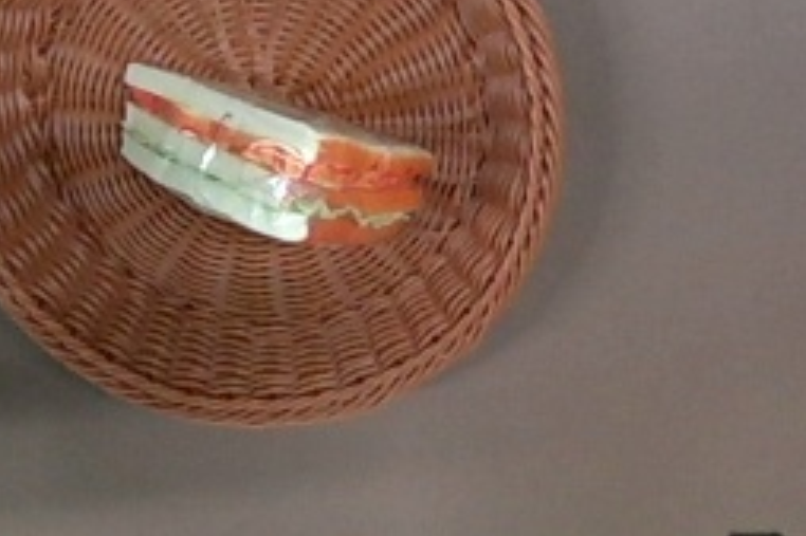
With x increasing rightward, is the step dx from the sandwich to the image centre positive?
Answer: yes
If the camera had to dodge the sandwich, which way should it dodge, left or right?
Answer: right
